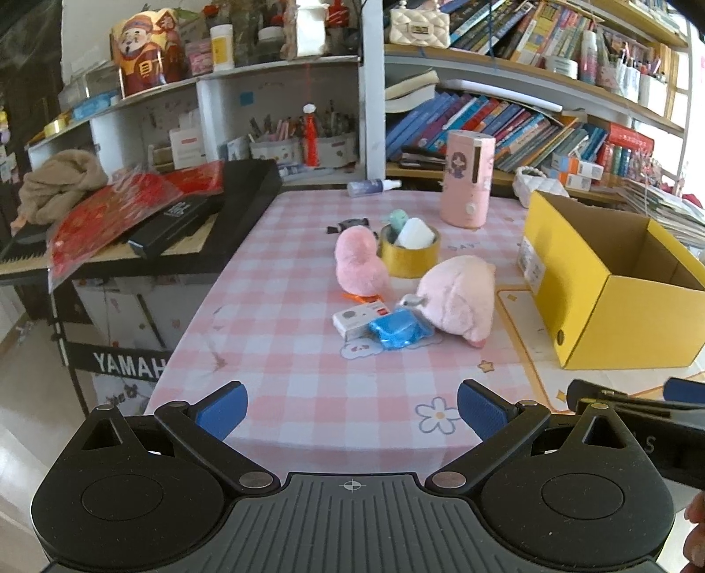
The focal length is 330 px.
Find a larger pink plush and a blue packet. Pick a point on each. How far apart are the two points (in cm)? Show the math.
Larger pink plush: at (456, 295), depth ≈ 28.5 cm
Blue packet: at (399, 329), depth ≈ 31.2 cm
Offset across the image ≈ 5.8 cm
Depth offset = 31.2 - 28.5 = 2.7 cm
Total distance = sqrt(offset across the image^2 + depth offset^2) = sqrt(5.8^2 + 2.7^2) = 6.4 cm
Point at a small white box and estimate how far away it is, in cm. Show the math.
Location: (359, 318)
Edge pixels: (336, 329), (388, 309)
Span in the image = sqrt((388 - 336)^2 + (329 - 309)^2) = 56 px
True span ≈ 5.9 cm
Depth = focal length * true span / span in the image = 330 * 5.9 / 56 = 34.8 cm
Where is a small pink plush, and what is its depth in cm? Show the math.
Location: (359, 262)
Edge pixels: (346, 228), (369, 297)
Span in the image = sqrt((369 - 346)^2 + (297 - 228)^2) = 73 px
True span ≈ 7.8 cm
Depth = focal length * true span / span in the image = 330 * 7.8 / 73 = 35.3 cm
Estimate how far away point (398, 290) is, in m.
0.40
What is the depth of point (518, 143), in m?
0.68
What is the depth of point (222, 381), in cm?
28.8
